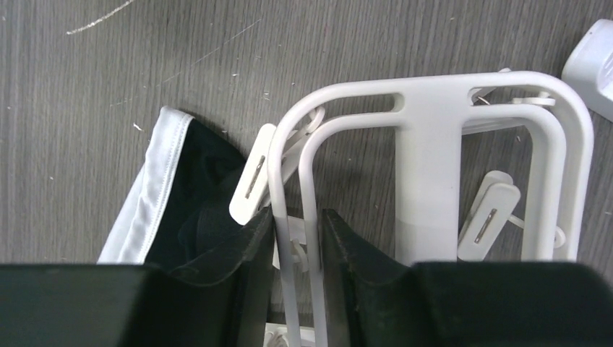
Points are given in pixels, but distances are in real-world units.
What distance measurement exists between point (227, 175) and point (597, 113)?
209 mm

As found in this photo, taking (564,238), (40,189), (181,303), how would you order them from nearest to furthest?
(181,303), (564,238), (40,189)

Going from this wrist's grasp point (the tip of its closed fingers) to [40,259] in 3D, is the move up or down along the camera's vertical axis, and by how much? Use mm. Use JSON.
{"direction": "down", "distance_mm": 39}

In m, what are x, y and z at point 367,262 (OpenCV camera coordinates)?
(0.017, 0.022, 0.082)

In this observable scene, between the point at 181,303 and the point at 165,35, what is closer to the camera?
the point at 181,303

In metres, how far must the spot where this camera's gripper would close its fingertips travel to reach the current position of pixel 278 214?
0.025

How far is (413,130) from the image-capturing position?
4.38 inches

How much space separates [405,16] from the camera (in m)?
0.174

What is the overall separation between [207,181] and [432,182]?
0.127m

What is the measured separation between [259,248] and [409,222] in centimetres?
6.5

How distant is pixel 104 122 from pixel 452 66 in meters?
0.215

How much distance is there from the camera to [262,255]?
10.0 centimetres

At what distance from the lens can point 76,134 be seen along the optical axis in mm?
202

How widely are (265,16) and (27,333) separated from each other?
0.187m

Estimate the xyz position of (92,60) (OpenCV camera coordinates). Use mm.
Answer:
(-133, -74, 195)

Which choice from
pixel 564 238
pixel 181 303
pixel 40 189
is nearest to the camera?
pixel 181 303

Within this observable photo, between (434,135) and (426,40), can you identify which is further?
(426,40)

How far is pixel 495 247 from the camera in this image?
0.606 feet

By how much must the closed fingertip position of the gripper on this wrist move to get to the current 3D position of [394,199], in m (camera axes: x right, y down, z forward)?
(0.058, -0.005, 0.038)

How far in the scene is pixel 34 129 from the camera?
0.204m

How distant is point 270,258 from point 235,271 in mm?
52

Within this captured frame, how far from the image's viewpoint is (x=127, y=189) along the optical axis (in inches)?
7.98

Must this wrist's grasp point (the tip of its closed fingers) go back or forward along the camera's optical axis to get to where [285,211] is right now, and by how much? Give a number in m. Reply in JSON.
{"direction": "back", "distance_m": 0.023}

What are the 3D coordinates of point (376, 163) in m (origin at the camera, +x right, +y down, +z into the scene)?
(0.044, -0.008, 0.186)

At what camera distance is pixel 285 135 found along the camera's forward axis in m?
0.115

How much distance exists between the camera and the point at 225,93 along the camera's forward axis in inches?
7.45

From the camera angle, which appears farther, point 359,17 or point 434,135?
point 359,17
